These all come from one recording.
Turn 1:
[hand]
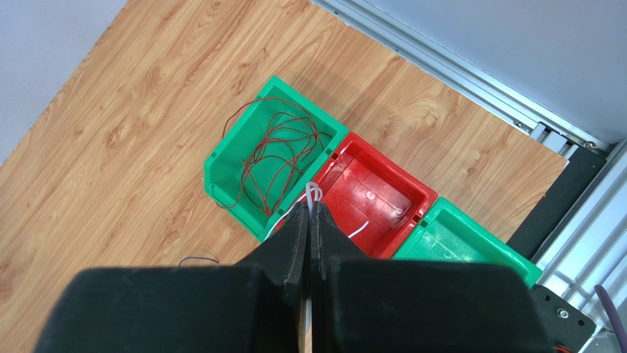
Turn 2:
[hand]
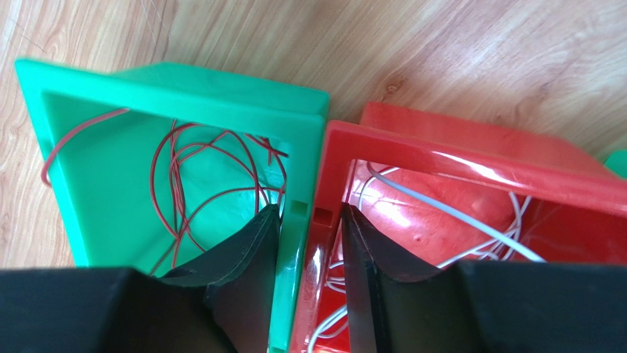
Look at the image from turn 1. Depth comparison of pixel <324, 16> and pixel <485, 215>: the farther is pixel <324, 16>.
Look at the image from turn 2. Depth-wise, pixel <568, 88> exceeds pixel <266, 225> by 3.4 cm.
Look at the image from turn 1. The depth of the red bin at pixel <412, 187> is 34.6 cm.
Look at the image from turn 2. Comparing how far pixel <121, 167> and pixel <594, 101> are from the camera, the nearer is pixel <594, 101>.
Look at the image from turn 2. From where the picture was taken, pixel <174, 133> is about 19.9 cm away.
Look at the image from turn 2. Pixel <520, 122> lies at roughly 15.9 cm from the camera.
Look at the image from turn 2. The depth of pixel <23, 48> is 20.8 cm.
